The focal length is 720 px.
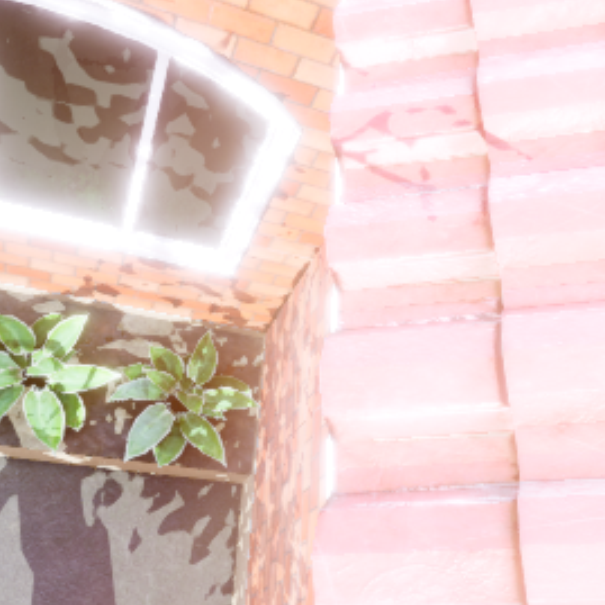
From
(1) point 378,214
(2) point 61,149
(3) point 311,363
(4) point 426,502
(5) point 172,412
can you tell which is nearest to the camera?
(4) point 426,502

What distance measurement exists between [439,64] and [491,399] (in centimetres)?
105

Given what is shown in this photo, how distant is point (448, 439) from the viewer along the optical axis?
1478 millimetres

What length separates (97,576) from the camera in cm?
432

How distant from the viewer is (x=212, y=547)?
4593 millimetres

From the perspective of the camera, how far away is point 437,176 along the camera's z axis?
1.84m

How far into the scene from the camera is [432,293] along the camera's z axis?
1.67 meters

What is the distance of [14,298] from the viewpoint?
472 cm

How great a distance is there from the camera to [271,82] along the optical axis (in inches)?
121

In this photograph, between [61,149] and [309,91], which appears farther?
[61,149]

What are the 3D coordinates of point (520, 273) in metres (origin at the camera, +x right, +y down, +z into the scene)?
(0.50, -0.06, 1.59)

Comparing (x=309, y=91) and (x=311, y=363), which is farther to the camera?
(x=311, y=363)

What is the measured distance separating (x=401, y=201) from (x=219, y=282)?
2851 millimetres

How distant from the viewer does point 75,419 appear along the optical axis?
4358 millimetres

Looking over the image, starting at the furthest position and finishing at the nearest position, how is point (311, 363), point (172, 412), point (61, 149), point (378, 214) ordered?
point (172, 412), point (311, 363), point (61, 149), point (378, 214)

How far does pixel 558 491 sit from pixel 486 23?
51.1 inches

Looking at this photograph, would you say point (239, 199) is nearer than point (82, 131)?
No

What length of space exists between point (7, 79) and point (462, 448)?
2.66 m

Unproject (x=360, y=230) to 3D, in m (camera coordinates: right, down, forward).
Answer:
(0.15, -0.17, 1.71)

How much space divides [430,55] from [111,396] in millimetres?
3116

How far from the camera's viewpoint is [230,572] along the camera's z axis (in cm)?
455

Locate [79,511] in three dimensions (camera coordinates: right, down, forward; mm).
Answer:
(-1331, 1280, 4465)

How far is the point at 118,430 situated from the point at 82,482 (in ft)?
1.31
